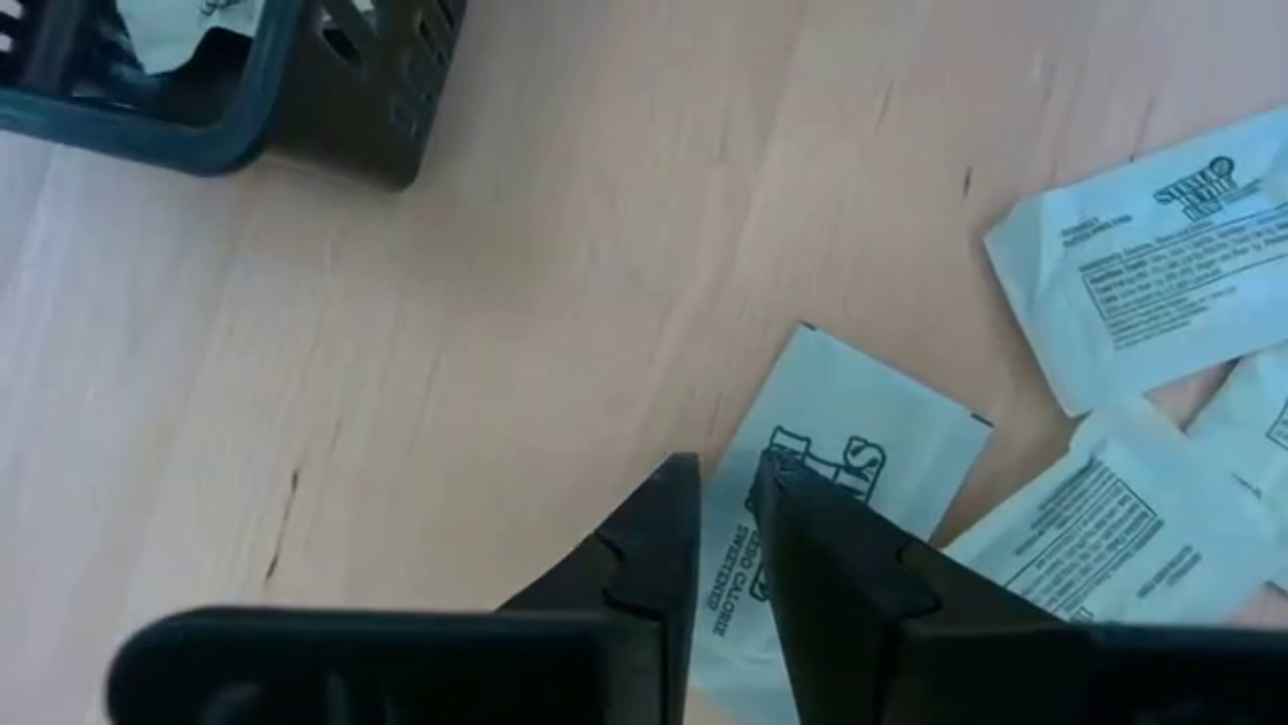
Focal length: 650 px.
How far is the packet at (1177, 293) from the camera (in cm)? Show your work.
Physical span ≈ 3.5 cm
Edge pixels: (1131, 163), (1203, 366)
Span in the image = √((1203 - 1131)² + (366 - 163)²) = 215 px
Depth = focal length × physical span / span in the image = 650 × 3.5 / 215 = 10.6 cm
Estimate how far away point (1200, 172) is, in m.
0.10
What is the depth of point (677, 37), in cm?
11.5
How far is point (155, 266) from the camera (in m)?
0.12
